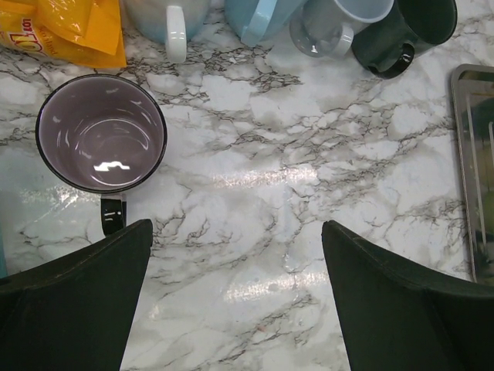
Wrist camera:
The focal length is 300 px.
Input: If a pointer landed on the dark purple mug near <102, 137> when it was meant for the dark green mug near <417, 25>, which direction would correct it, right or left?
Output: right
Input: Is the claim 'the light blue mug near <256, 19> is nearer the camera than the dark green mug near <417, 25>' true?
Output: yes
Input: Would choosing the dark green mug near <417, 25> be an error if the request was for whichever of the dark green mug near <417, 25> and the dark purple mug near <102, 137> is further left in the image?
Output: yes
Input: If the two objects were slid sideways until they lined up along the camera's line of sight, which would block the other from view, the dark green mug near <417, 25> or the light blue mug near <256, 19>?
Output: the light blue mug
